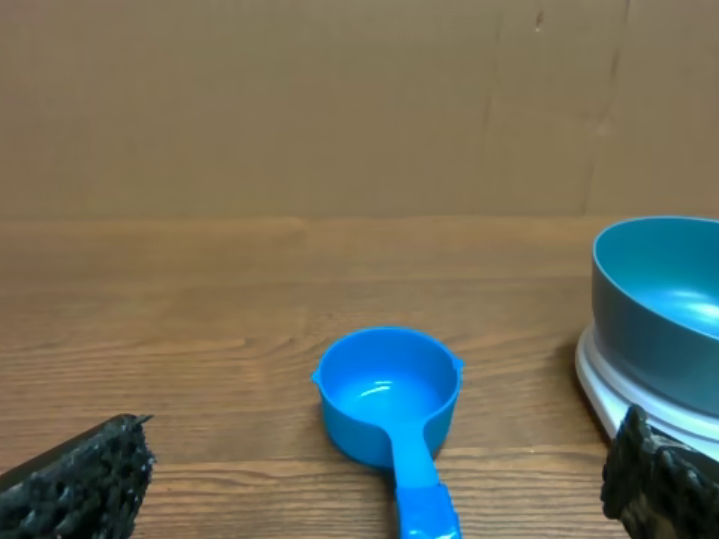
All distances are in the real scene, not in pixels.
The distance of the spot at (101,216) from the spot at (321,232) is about 27.1 cm.
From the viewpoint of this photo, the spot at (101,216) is 60.5 cm away.
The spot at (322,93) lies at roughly 54.4 cm from the camera.
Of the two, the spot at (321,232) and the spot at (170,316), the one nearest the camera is the spot at (170,316).
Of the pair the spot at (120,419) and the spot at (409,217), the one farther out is the spot at (409,217).
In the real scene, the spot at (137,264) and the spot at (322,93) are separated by 26.9 cm, point to point.
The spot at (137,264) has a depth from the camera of 51.2 cm.
